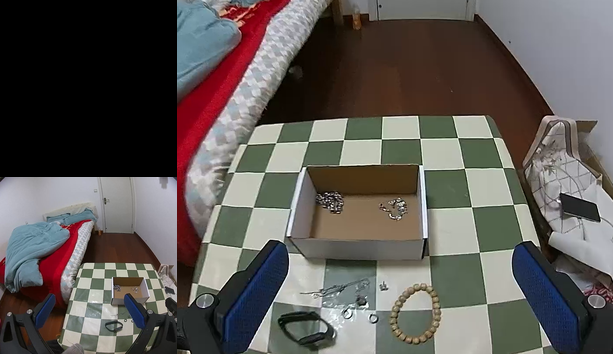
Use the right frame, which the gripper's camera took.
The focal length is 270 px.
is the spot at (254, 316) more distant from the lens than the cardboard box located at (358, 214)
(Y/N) N.
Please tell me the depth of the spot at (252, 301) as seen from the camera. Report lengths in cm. 7.6 cm from the camera.
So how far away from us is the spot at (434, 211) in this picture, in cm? 40.8 cm, roughly.
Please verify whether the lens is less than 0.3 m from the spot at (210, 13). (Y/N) N.
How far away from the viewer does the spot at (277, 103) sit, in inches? I'd say 51.3 in.
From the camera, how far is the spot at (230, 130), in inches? It's 21.5 in away.
